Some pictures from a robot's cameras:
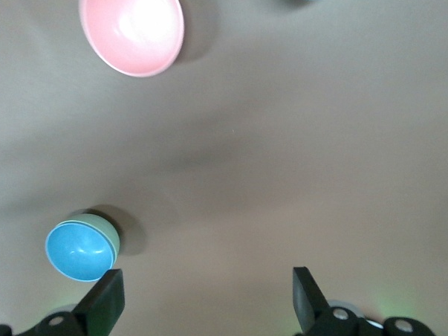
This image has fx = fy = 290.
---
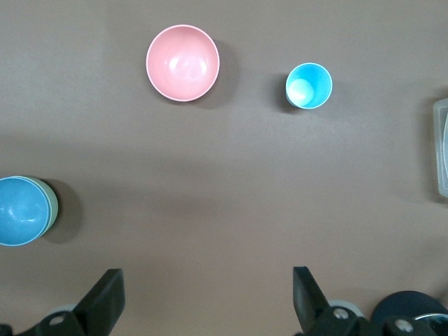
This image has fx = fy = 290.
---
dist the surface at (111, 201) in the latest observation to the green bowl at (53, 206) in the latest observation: 11.0cm
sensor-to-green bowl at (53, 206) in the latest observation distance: 58.1cm
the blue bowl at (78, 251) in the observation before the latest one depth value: 60.2cm
